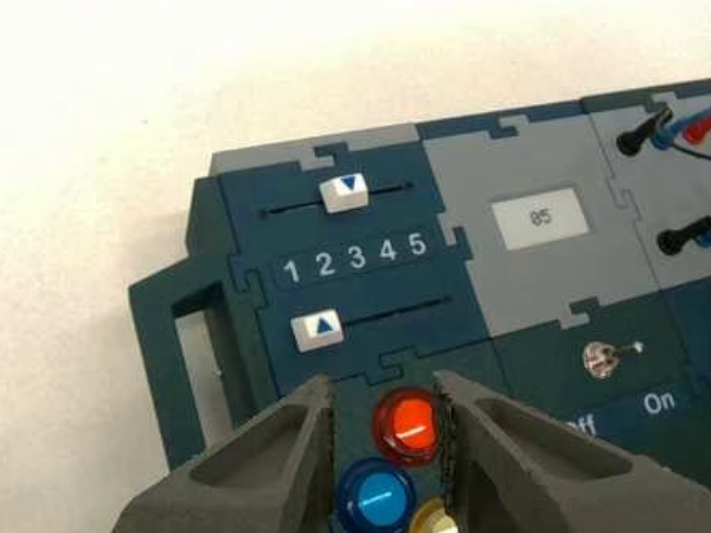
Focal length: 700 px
### Locate the bottom slider and estimate the distance from the camera (cm).
[318, 328], 29 cm

### Find the distance between pixel [134, 243] and the camera. A rough figure will do.
~37 cm

### What is the depth value of pixel [368, 12]? A rough figure will do.
~47 cm

### At which pixel can you see a red button, and how far away, in cm?
[406, 421], 29 cm

